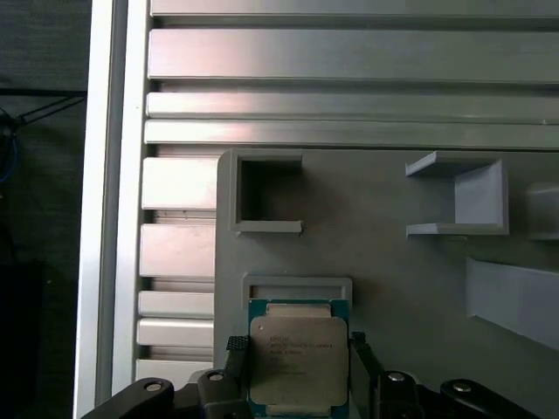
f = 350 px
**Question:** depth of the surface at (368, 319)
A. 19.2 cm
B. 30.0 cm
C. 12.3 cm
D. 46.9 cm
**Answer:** A

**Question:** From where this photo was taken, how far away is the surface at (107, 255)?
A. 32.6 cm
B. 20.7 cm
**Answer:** B

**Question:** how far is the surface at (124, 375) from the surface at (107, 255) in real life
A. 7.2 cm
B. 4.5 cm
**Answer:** A

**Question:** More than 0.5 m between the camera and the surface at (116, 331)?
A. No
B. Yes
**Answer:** A

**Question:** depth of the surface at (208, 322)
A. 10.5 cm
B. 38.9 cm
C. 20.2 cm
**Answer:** C

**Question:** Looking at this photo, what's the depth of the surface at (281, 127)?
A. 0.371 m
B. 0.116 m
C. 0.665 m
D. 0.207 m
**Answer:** D

